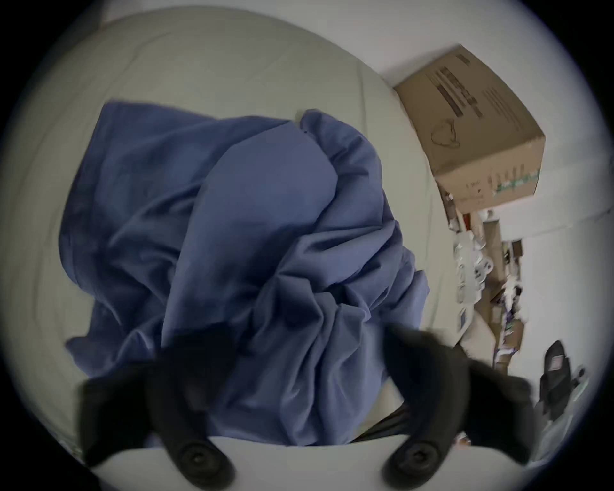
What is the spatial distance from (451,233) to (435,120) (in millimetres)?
462

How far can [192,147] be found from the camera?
116 millimetres

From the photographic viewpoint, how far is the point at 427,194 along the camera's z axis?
1.274ft

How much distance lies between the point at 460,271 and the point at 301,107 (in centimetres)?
69.3

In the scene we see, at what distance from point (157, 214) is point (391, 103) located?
659 millimetres

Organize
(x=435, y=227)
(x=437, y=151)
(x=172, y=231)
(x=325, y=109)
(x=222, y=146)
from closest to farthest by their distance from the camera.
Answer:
(x=172, y=231), (x=222, y=146), (x=325, y=109), (x=435, y=227), (x=437, y=151)

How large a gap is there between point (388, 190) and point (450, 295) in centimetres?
40.9

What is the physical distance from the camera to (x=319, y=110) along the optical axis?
0.691ft

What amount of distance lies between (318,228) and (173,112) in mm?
183

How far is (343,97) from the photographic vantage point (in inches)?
10.09

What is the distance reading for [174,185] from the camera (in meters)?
0.108

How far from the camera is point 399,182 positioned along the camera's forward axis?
298 millimetres

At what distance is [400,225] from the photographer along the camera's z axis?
0.270 meters

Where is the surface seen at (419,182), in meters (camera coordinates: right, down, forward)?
(0.266, -0.152, 0.364)

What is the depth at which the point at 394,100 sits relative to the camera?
461 mm

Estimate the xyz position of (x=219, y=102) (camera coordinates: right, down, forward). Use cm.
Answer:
(-9.1, -14.9, 13.5)

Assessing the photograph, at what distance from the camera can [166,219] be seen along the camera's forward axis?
0.342ft

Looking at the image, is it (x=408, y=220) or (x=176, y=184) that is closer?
(x=176, y=184)

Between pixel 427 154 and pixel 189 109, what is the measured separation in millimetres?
735

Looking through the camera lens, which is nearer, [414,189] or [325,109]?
[325,109]

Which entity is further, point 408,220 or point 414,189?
point 414,189

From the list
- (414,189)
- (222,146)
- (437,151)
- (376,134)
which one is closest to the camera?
(222,146)

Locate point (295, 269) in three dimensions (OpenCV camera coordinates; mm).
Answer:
(-8, 17, 135)
